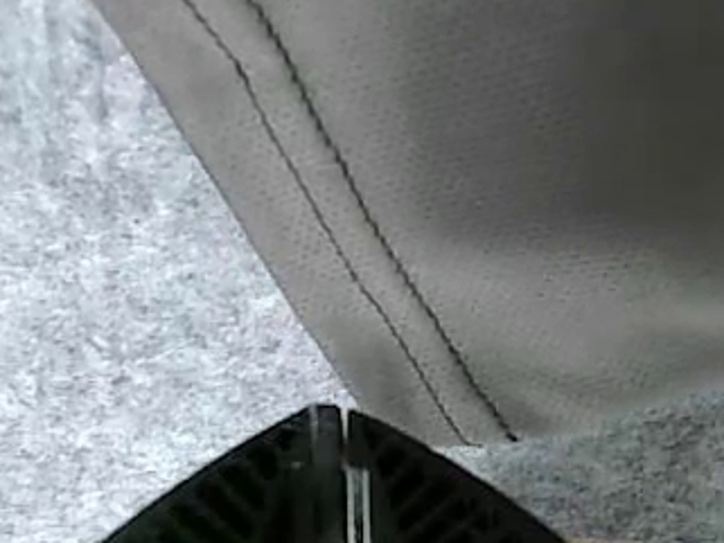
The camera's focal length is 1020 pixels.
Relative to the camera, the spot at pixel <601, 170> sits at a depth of 13.5 centimetres.
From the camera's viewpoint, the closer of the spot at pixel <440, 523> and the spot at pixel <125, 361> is the spot at pixel <440, 523>.
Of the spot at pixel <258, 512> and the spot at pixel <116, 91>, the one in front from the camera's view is the spot at pixel <258, 512>.
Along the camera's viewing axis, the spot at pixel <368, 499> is 11.8 centimetres out.
